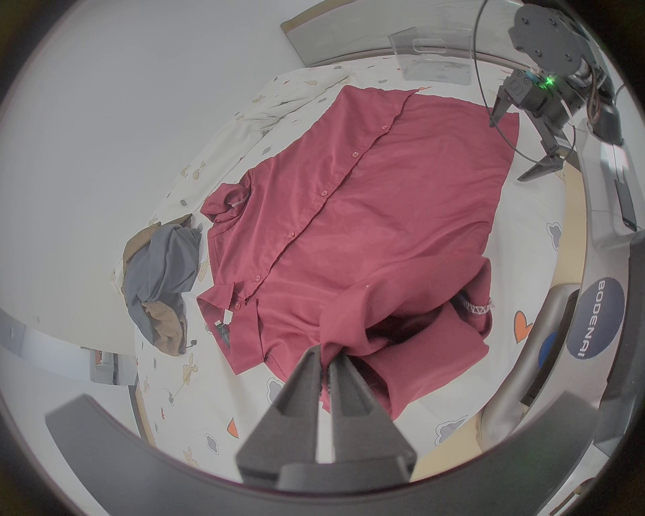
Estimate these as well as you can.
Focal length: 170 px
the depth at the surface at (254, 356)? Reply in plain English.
The surface at (254, 356) appears at a camera distance of 22.1 centimeters.
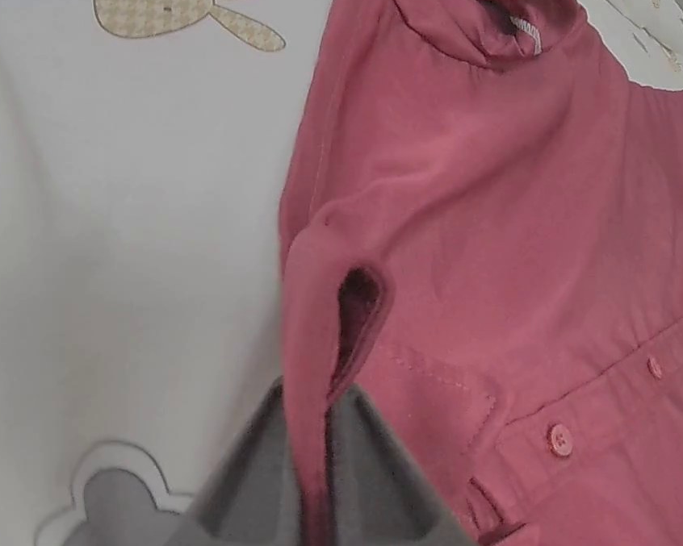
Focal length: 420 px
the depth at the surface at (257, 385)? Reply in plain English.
The surface at (257, 385) appears at a camera distance of 11.0 centimeters.
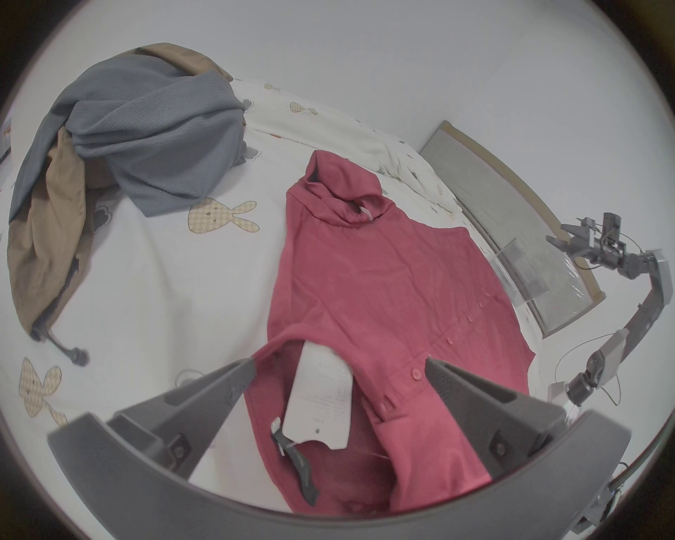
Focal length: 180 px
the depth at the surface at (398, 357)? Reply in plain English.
The surface at (398, 357) appears at a camera distance of 16.6 centimeters.
